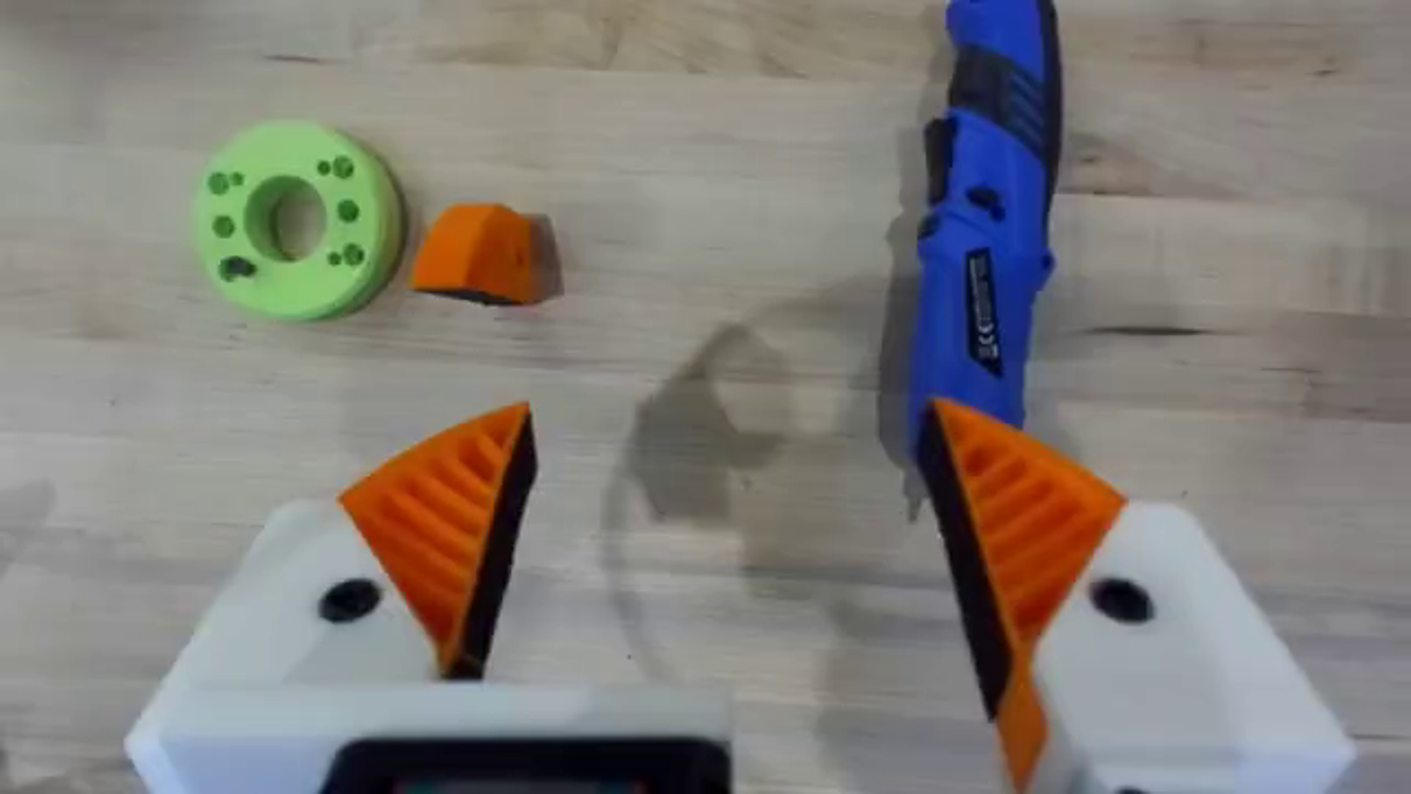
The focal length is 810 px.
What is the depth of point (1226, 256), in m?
0.353
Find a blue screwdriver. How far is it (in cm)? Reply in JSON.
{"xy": [986, 243], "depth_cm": 31.7}
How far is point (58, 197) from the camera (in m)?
0.384
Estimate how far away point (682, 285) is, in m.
0.367
